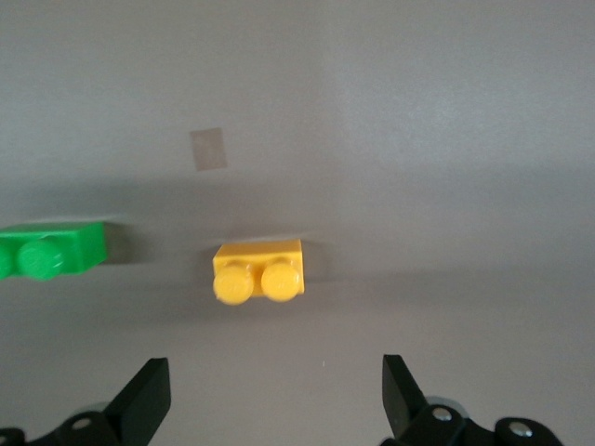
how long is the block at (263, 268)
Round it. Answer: Taking its longest dimension, the block at (263, 268) measures about 6 centimeters.
